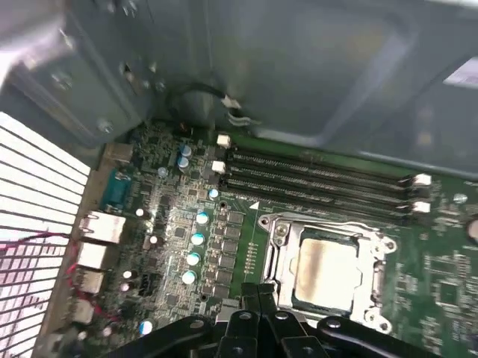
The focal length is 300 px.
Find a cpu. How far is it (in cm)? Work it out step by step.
Location: (323, 270)
Edges: (322, 306), (333, 241)
Size in the image = √((333 − 322)² + (306 − 241)²) = 66 px
Real size ≈ 4.4 cm
Depth = focal length × real size / size in the image = 300 × 4.4 / 66 = 20.0 cm
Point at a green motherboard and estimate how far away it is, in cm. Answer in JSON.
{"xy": [441, 291], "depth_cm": 21.0}
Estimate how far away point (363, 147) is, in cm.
21.6
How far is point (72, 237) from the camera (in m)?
0.18
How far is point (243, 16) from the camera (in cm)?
12.2
